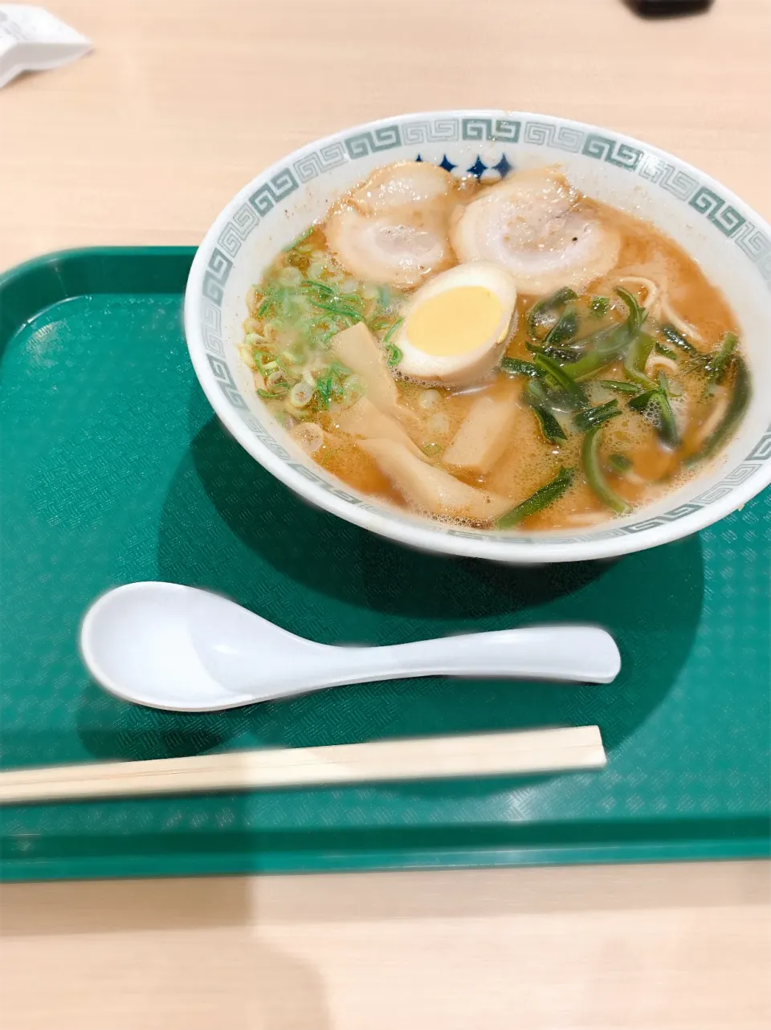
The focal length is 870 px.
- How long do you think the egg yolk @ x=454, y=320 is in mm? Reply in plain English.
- The span of the egg yolk @ x=454, y=320 along its longest direction is 35 mm.
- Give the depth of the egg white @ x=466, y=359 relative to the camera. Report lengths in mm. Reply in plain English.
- The egg white @ x=466, y=359 lies at roughly 299 mm from the camera.
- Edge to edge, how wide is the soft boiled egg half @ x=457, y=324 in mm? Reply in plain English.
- The soft boiled egg half @ x=457, y=324 has a width of 38 mm.
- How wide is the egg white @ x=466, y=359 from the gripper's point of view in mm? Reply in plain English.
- The true width of the egg white @ x=466, y=359 is 37 mm.
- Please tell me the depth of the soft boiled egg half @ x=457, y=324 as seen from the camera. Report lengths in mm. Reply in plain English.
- In camera coordinates, the soft boiled egg half @ x=457, y=324 has a depth of 306 mm.
